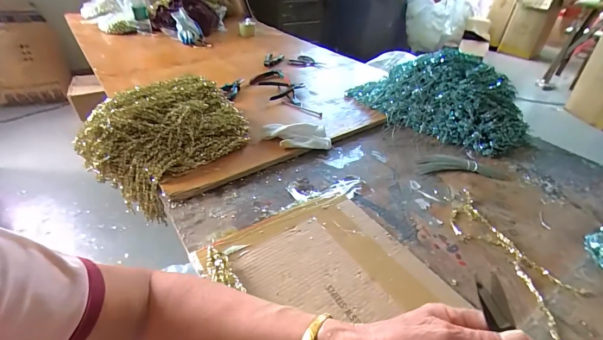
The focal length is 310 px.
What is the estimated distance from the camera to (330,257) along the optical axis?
494 millimetres

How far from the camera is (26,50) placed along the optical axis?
5.234 ft

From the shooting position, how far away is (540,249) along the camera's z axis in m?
0.527

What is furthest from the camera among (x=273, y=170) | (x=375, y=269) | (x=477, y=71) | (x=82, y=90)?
(x=82, y=90)

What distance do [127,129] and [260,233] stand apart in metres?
0.340

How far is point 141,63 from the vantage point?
112.4 centimetres

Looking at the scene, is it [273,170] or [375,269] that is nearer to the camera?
[375,269]

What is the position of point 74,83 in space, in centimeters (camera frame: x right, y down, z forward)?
(-128.0, -48.7, 176.3)

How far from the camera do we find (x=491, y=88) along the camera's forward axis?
0.757 meters

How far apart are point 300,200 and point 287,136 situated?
7.23 inches

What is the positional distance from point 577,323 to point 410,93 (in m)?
0.570

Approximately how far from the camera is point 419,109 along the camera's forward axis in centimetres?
81.5

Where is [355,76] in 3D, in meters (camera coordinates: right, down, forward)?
(0.214, -0.368, 1.241)

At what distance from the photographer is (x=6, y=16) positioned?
1.570 metres

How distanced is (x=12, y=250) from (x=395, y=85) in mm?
823

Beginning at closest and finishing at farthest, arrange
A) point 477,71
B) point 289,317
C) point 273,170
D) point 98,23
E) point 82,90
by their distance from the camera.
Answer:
point 289,317 → point 273,170 → point 477,71 → point 98,23 → point 82,90

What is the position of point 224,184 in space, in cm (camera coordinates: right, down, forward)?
(-15.5, 3.0, 62.6)

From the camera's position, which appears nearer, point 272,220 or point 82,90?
point 272,220

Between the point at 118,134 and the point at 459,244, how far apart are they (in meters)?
0.658

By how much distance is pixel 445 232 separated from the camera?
0.549 meters

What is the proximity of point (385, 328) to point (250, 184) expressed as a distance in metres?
0.440

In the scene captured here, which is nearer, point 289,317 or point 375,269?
point 289,317

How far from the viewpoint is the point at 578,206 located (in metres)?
0.617
